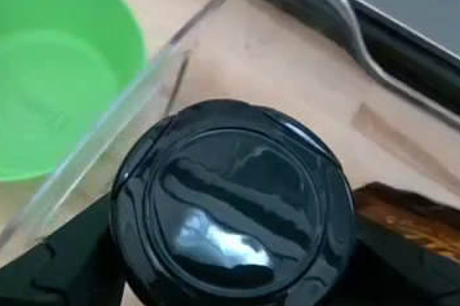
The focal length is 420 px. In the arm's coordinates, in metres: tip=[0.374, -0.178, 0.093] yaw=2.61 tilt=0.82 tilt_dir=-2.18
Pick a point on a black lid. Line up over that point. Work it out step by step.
Black lid: pixel (233, 212)
Spot straight below the gripper: (220, 208)
Gap right in the image ≈ -0.003 m
Gap up in the image ≈ -0.010 m
Image right, in the arm's axes = (cos(yaw), sin(yaw)) = (cos(2.61), sin(2.61)) = (-0.862, 0.507)
Image up, in the arm's axes = (-sin(yaw), cos(yaw)) = (-0.507, -0.862)
Move = gap right × image right + gap up × image up = -0.003 × (-0.862, 0.507) + (-0.010) × (-0.507, -0.862) = (0.008, 0.007) m
Target = tip + move = (0.374, -0.178) + (0.008, 0.007) = (0.382, -0.171) m
Distance to move = √(0.008² + 0.007²) = 0.011 m
Lined up before moving (within 0.02 m)? 0.011 < 0.02, so yes
